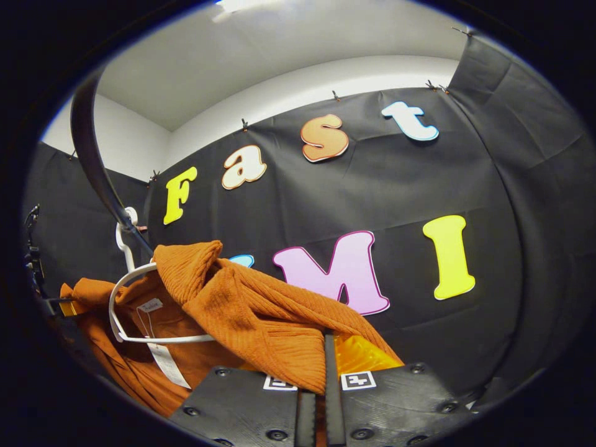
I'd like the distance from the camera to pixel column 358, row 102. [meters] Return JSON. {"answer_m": 0.779}
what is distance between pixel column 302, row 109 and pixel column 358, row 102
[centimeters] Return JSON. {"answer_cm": 28.6}
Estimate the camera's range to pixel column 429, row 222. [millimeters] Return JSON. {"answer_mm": 532}
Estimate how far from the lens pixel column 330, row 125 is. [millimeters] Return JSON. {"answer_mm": 774}
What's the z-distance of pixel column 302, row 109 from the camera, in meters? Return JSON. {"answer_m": 0.869}
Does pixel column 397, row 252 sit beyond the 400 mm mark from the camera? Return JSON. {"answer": true}
